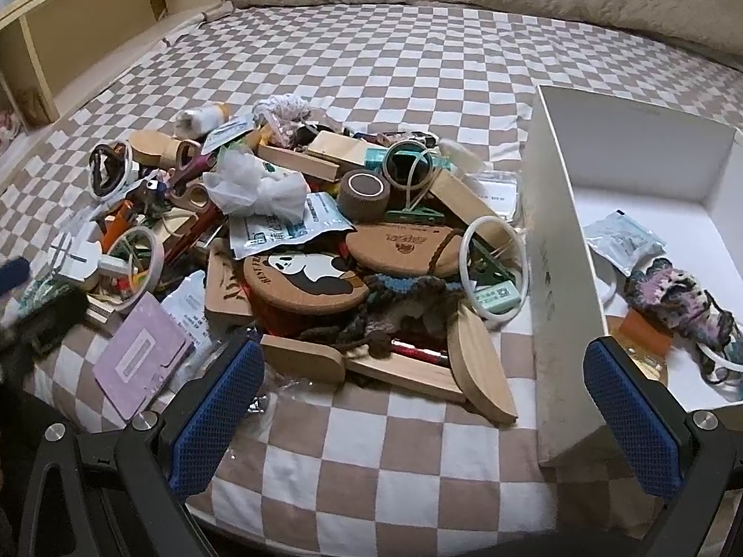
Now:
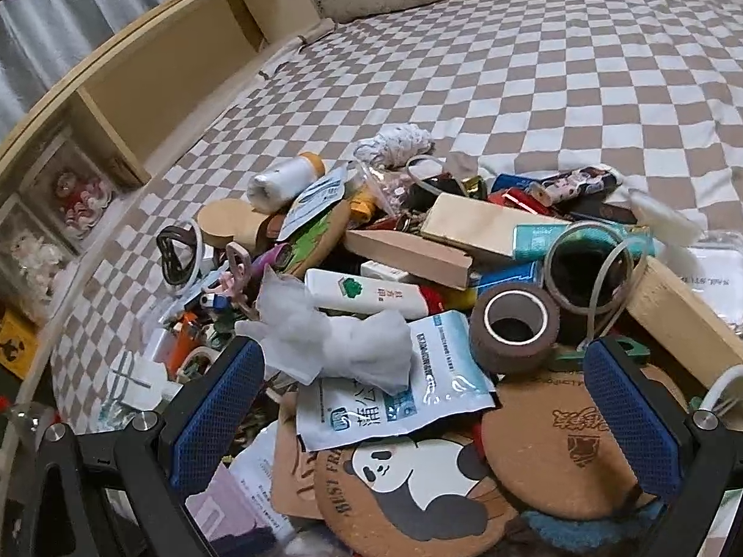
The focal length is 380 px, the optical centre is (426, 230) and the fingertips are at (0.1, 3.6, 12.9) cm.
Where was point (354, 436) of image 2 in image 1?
[269, 245]
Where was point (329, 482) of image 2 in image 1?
[255, 269]
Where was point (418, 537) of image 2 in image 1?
[313, 293]
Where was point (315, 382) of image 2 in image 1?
[243, 218]
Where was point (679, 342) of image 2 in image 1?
[457, 206]
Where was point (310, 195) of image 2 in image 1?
[222, 131]
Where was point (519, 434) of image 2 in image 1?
[368, 241]
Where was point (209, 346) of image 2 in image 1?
[141, 226]
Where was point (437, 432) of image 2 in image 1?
[317, 249]
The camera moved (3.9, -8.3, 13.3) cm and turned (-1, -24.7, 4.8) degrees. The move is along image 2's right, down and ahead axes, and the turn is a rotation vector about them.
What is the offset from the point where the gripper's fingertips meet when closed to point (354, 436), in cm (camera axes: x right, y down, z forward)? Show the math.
In image 1: (269, 245)
Lens distortion: too large to triangulate
Depth by eye ~ 15.3 cm
Right of the camera ~ -3.3 cm
Down from the camera ~ 9.4 cm
From the fingertips = (right, down, depth) - fingertips = (-3.3, 9.4, 15.3) - (0.1, 3.6, 12.9) = (-3.4, 5.8, 2.4) cm
Would closing now pinch that exact spot? no
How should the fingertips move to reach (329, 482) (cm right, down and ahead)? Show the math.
In image 1: (255, 269)
Lens distortion: too large to triangulate
Depth by eye ~ 13.6 cm
Right of the camera ~ -4.3 cm
Down from the camera ~ 11.1 cm
From the fingertips = (right, down, depth) - fingertips = (-4.3, 11.1, 13.6) - (0.1, 3.6, 12.9) = (-4.4, 7.5, 0.7) cm
Would closing now pinch that exact spot? no
